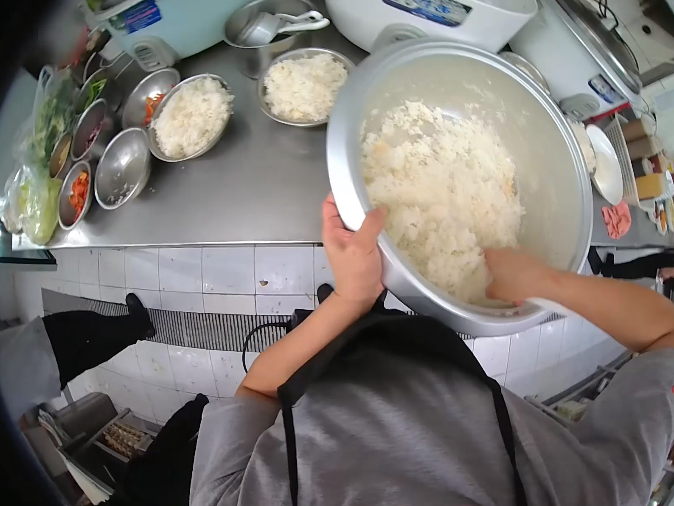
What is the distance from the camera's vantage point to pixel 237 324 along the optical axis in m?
1.263

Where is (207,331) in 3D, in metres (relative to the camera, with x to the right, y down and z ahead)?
(-0.710, 0.413, 1.237)

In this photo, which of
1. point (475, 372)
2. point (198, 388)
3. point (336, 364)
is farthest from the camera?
point (198, 388)

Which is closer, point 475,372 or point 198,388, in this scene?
point 475,372

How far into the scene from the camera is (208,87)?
0.342 meters

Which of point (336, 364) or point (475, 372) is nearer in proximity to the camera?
point (475, 372)

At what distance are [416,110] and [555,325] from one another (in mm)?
1911

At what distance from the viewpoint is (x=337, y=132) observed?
26.4 centimetres

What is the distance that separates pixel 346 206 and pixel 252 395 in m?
0.240

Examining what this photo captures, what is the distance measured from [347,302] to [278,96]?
33.6cm

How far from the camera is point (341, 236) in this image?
0.254 meters

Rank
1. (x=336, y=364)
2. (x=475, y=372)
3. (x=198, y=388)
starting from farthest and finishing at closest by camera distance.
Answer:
(x=198, y=388)
(x=336, y=364)
(x=475, y=372)

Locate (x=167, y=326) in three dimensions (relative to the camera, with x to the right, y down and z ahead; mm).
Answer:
(-992, 410, 1228)

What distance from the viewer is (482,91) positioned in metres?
0.367

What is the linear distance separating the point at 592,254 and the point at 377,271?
2297mm

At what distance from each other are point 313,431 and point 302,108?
15.93 inches

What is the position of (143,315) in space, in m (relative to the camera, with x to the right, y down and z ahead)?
(-1.162, 0.360, 1.202)

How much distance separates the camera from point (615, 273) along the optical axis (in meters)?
1.385

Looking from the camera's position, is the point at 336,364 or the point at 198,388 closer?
the point at 336,364

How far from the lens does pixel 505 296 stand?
0.270m

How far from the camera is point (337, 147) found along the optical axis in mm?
263

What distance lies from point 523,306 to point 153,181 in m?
0.666

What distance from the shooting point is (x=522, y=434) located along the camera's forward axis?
12.1cm
